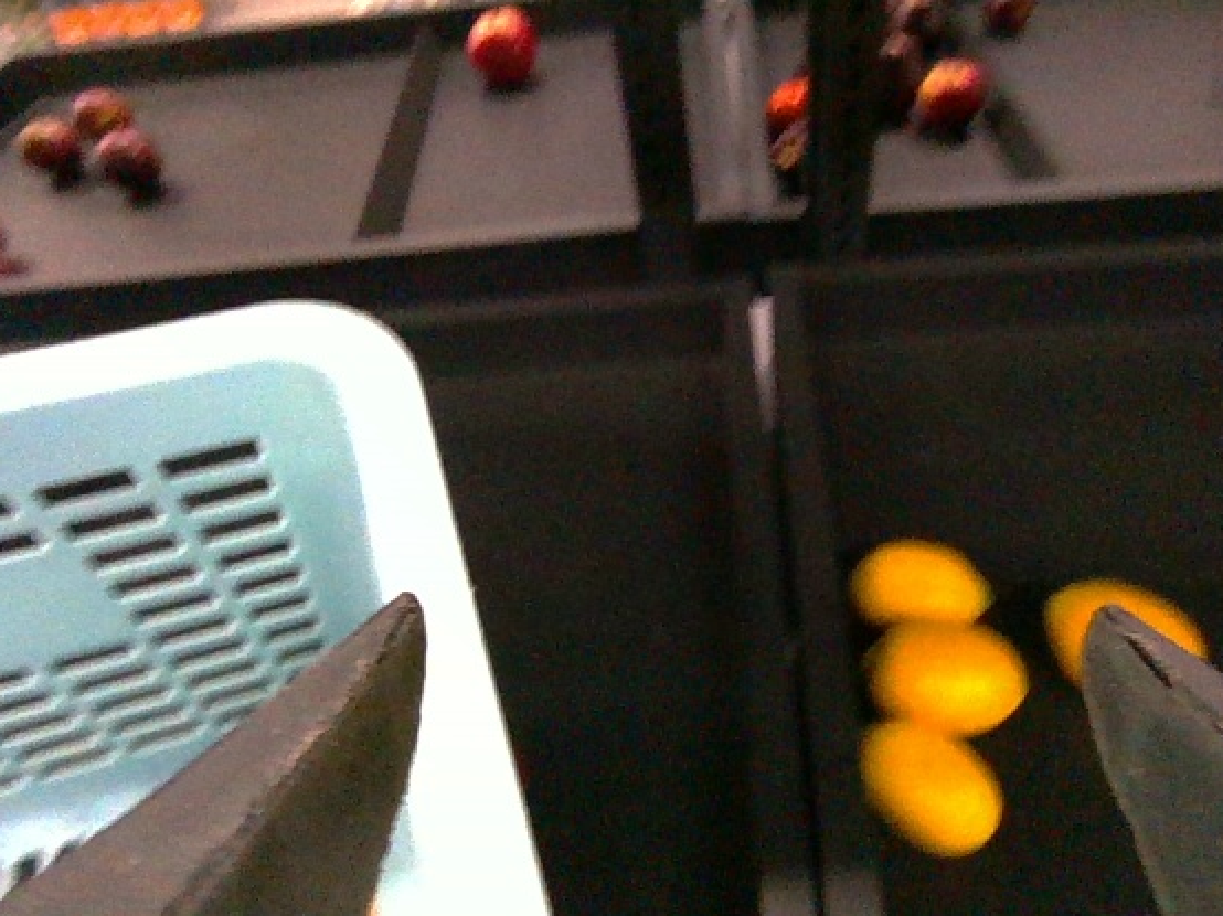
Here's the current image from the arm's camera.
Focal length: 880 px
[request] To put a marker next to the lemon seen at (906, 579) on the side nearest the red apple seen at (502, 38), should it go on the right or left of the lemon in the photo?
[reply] Left
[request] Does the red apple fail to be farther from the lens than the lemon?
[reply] No
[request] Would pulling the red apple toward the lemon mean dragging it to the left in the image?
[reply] No
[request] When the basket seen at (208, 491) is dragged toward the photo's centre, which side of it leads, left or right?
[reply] Right
